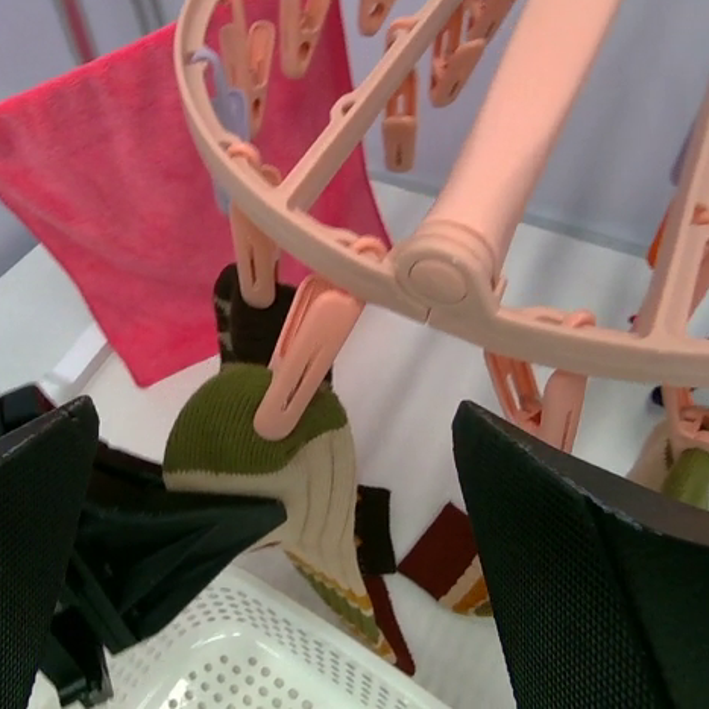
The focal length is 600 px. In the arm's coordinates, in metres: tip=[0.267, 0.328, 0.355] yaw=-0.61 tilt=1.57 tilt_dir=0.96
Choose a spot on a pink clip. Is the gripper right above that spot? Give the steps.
Pink clip: pixel (322, 315)
Where the gripper would land: (346, 653)
Gap right in the picture: about 0.013 m (measured parallel to the ground, though from here the point appears left of the landing spot)
Gap up in the picture: about 0.053 m
Picture right, in the arm's axes = (cos(yaw), sin(yaw)) = (cos(-0.61), sin(-0.61)) = (0.820, -0.573)
Picture up, in the arm's axes = (-sin(yaw), cos(yaw)) = (0.573, 0.820)
Move = gap right * picture right + gap up * picture up = 0.013 * (0.820, -0.573) + 0.053 * (0.573, 0.820) = (0.041, 0.036) m
Goal = tip + move = (0.267, 0.328) + (0.041, 0.036) = (0.308, 0.364) m
Length of the move = sqrt(0.041^2 + 0.036^2) = 0.055 m
Lined up (within 0.02 m)? 0.055 >= 0.02, so no
